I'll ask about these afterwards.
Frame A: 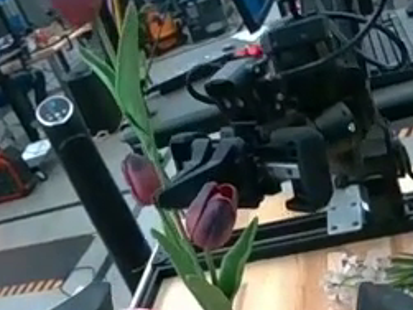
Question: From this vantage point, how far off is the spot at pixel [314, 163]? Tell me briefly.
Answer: 1.3 feet.

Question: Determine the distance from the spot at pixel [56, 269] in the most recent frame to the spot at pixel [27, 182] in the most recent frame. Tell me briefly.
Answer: I get 4.7 feet.

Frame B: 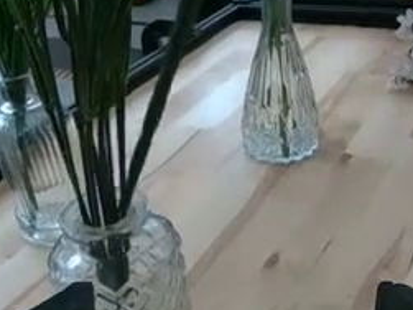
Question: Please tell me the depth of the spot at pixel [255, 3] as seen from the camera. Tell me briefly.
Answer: I'd say 2.8 feet.

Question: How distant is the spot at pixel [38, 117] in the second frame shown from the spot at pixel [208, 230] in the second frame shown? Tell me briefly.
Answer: Approximately 0.5 feet.

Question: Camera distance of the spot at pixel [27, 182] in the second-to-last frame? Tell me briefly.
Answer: Around 13.5 feet.

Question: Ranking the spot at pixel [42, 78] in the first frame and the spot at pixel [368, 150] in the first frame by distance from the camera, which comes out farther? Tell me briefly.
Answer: My answer is the spot at pixel [42, 78] in the first frame.

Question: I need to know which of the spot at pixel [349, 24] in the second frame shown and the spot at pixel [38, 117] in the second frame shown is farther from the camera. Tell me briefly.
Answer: The spot at pixel [349, 24] in the second frame shown.

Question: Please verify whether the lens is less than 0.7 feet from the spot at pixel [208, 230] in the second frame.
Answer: Nope

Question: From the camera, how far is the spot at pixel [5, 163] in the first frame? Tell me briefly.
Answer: 13.1 feet, roughly.

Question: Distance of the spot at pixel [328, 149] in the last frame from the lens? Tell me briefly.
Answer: Its depth is about 1.6 feet.

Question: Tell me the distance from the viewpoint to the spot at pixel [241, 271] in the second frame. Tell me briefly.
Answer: 1.2 feet from the camera.

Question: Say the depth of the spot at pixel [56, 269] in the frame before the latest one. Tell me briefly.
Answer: Looks like 9.4 feet.

